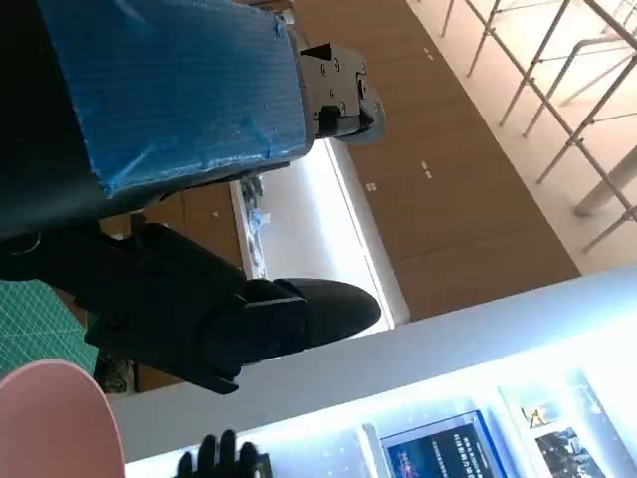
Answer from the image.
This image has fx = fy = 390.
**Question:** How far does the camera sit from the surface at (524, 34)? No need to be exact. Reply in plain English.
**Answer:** The surface at (524, 34) has a depth from the camera of 9 ft.

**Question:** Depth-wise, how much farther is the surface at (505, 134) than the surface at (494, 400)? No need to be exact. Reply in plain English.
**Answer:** Seen from the camera, the surface at (505, 134) lies further off than the surface at (494, 400) by about 5 ft.

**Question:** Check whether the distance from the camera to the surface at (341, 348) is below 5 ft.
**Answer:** Yes

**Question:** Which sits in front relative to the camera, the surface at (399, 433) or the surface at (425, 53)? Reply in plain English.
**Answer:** Comparing the surface at (399, 433) with the surface at (425, 53), the nearer to the camera is the surface at (399, 433).

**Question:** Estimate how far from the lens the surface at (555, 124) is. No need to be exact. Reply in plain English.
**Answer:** The camera sees the surface at (555, 124) at a depth of 8 ft.

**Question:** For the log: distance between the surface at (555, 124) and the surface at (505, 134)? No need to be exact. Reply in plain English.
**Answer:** In the real scene, the surface at (555, 124) and the surface at (505, 134) are separated by 1 ft, point to point.

